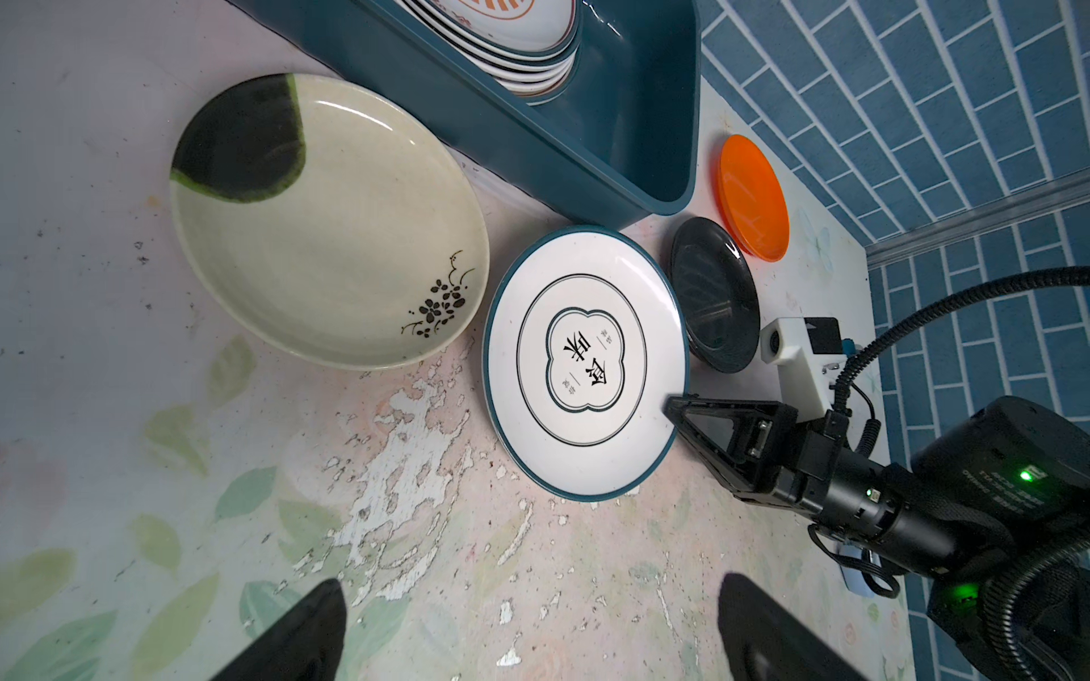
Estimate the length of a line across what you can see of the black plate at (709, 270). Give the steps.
Physical size ≈ 15.3 cm
Opposite edges: (693, 218), (738, 370)
Apparent size = √((738 - 693)² + (370 - 218)²) = 159 px
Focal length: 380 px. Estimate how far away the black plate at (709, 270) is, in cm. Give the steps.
Distance = focal length · physical size / apparent size = 380 · 15.3 / 159 = 36.6 cm
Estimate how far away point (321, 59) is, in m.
0.217
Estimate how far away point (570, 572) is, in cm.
26.3
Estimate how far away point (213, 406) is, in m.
0.175
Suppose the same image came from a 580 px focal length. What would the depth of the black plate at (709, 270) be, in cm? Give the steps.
Distance = focal length · physical size / apparent size = 580 · 15.3 / 159 = 55.8 cm
